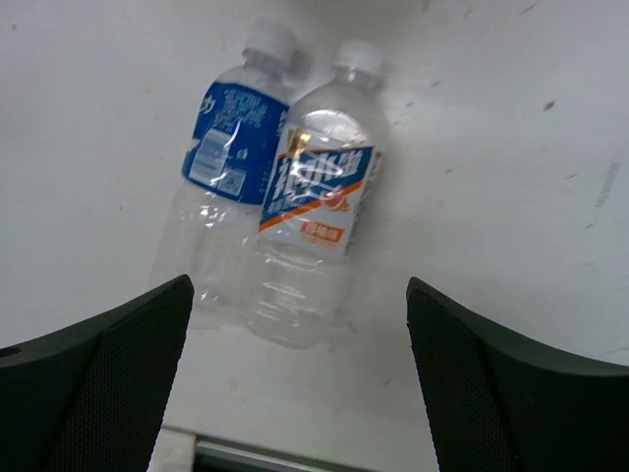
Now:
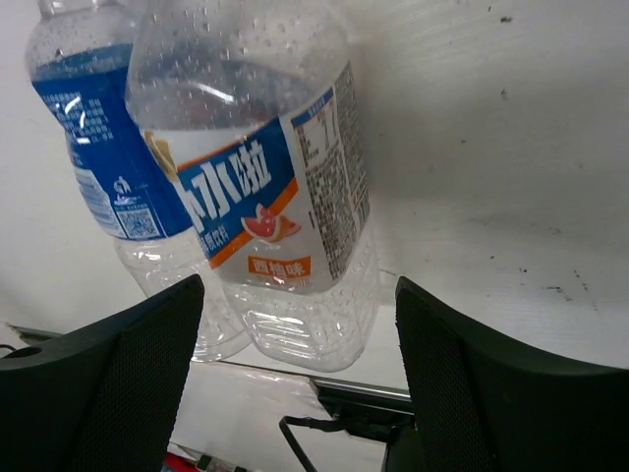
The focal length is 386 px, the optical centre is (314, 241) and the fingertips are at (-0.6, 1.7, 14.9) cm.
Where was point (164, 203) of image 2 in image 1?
[254, 177]
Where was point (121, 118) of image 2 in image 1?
[270, 122]
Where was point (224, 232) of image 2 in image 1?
[303, 197]
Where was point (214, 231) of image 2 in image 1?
[297, 196]
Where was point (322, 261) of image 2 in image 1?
[347, 237]
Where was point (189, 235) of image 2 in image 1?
[247, 208]
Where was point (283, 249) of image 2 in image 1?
[334, 218]
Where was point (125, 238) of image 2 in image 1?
[213, 187]
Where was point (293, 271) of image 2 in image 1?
[330, 236]
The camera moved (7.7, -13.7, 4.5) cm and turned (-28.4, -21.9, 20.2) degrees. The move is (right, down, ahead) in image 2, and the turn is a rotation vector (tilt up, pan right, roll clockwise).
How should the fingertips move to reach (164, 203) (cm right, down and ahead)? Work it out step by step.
In image 1: (254, 177)
Lens distortion: small
Without the rotation = (254, 177) rotated by (28.4, 21.9, -20.2) degrees = (344, -52)
Parallax in y = -52 - 203 = -255 px
Pixels from centre = -52 - 241 = -293 px
Depth = (focal length × move down - pixels from centre × move ahead) / parallax = (386 × (-13.7) - (-293) × 4.5) / (-255) = (-5288.2 - (-1318.5)) / (-255) = -3969.7 / (-255) = 15.6 cm
Right of the camera = (x - centre x) × depth / focal length = (164 - 314) × 15.6 / 386 = -6.1 cm
Down from the camera = (y - centre y) × depth / focal length = (203 - 241) × 15.6 / 386 = -1.5 cm
From the fingertips = (right, down, depth) - fingertips = (-6.1, -1.5, 15.6) - (-0.6, 1.7, 14.9) = (-5.5, -3.2, 0.7) cm
If I closed now, would that point be between the fingertips? no
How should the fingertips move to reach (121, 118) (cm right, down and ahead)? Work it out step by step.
In image 1: (270, 122)
Lens distortion: small
Without the rotation = (270, 122) rotated by (28.4, 21.9, -20.2) degrees = (335, -147)
Parallax in y = -147 - 118 = -265 px
Pixels from centre = -147 - 241 = -388 px
Depth = (focal length × move down - pixels from centre × move ahead) / parallax = (386 × (-13.7) - (-388) × 4.5) / (-265) = (-5288.2 - (-1746)) / (-265) = -3542.2 / (-265) = 13.4 cm
Right of the camera = (x - centre x) × depth / focal length = (121 - 314) × 13.4 / 386 = -6.7 cm
Down from the camera = (y - centre y) × depth / focal length = (118 - 241) × 13.4 / 386 = -4.3 cm
From the fingertips = (right, down, depth) - fingertips = (-6.7, -4.3, 13.4) - (-0.6, 1.7, 14.9) = (-6.1, -6.0, -1.5) cm
If I closed now, would that point be between the fingertips? no
